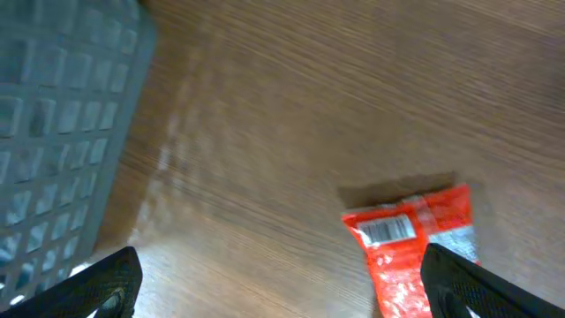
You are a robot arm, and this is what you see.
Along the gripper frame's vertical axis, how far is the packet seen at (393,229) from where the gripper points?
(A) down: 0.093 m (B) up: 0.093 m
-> A
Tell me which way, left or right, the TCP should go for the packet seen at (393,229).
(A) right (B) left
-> A
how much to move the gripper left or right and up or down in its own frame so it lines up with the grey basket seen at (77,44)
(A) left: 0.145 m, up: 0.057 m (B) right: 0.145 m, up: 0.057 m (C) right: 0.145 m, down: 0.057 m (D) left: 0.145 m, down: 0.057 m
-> A
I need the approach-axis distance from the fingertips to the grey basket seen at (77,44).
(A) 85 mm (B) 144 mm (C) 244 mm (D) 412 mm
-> B
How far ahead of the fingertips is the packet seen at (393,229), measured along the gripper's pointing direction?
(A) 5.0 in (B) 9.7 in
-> A
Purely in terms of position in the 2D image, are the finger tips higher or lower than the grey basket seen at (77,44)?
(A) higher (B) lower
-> B
